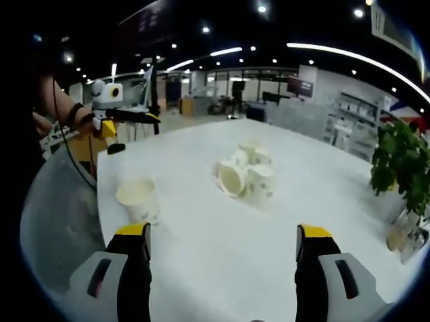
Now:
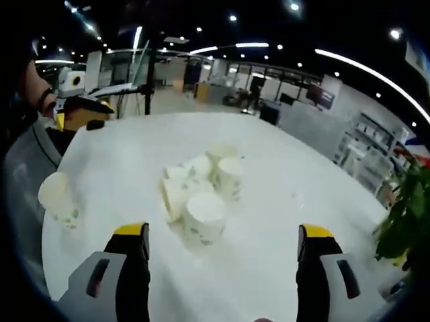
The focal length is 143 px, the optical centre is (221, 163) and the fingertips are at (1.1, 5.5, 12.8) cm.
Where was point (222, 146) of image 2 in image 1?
[248, 140]
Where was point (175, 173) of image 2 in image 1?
[228, 164]
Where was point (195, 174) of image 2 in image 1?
[239, 163]
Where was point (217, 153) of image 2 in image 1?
[248, 145]
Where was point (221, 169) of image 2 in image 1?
[259, 153]
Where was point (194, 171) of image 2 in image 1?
[238, 161]
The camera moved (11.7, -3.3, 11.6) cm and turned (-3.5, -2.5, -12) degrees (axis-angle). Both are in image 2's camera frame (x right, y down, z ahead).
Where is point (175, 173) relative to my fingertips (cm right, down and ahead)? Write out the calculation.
Match in image 1: (228, 164)
Lens distortion: small
With the camera's turn undone = (228, 164) rotated by (3.5, 2.5, 12) degrees = (235, 157)
Parallax in x = 235 − 175 = 60 px
Pixels from centre = 235 − 221 = 14 px
Depth = (focal length × move right − pixels from centre × move ahead) / parallax = (143 × 11.7 − 14 × 11.6) / 60 = (1673.1 − 162.4) / 60 = 1510.7 / 60 = 25.2 cm
Right of the camera ≈ -8.6 cm
Down from the camera ≈ 1.9 cm
Offset = (right, down, depth) − fingertips = (-8.6, 1.9, 25.2) − (1.1, 5.5, 12.8) = (-9.7, -3.6, 12.4) cm
Between the fingers? no
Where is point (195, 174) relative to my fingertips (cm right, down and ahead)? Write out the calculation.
Match in image 1: (239, 163)
Lens distortion: small
With the camera's turn undone = (239, 163) rotated by (3.5, 2.5, 12) degrees = (246, 159)
Parallax in x = 246 − 195 = 51 px
Pixels from centre = 246 − 221 = 25 px
Depth = (focal length × move right − pixels from centre × move ahead) / parallax = (143 × 11.7 − 25 × 11.6) / 51 = (1673.1 − 290) / 51 = 1383.1 / 51 = 27.1 cm
Right of the camera = (x − centre x) × depth / focal length = (195 − 221) × 27.1 / 143 = -4.9 cm
Down from the camera = (y − centre y) × depth / focal length = (174 − 163) × 27.1 / 143 = 2.1 cm
Offset = (right, down, depth) − fingertips = (-4.9, 2.1, 27.1) − (1.1, 5.5, 12.8) = (-6.0, -3.4, 14.3) cm
Between the fingers? no
